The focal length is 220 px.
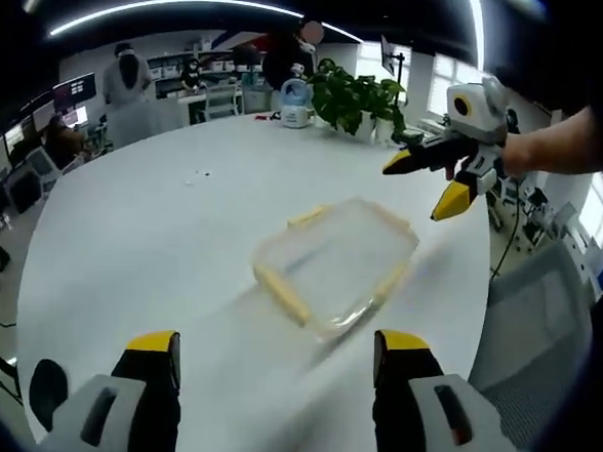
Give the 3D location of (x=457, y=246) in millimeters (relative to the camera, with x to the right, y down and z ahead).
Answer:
(311, 37, 347)

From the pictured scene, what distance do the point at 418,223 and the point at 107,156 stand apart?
1.112 meters

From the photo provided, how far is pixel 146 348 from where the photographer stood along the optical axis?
6.6cm

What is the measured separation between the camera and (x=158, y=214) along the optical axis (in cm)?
32.9

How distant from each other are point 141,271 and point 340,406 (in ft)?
0.947

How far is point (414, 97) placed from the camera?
4.059 meters

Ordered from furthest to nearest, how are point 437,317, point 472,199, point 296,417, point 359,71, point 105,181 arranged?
point 359,71 → point 105,181 → point 437,317 → point 472,199 → point 296,417

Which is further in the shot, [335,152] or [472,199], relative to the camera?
[335,152]

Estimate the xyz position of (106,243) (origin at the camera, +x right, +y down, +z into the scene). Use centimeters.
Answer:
(-33.0, 2.7, 25.7)

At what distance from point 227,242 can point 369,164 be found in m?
0.477

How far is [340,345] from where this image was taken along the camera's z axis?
19.4cm

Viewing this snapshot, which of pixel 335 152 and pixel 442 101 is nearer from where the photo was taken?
pixel 335 152

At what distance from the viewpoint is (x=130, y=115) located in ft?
2.918

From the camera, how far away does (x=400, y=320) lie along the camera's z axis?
222 mm

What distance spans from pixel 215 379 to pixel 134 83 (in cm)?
254.9

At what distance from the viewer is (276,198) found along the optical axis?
399 mm

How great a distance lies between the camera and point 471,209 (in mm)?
485

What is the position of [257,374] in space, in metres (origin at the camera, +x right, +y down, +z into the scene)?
(-0.038, 0.136, 0.163)

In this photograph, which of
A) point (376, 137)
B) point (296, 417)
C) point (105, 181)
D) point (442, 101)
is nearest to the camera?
point (296, 417)

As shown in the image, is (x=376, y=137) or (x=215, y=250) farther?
(x=376, y=137)

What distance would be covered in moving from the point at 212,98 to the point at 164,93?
232.4 cm

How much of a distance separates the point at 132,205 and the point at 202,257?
240 mm

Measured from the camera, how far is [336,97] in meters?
0.675
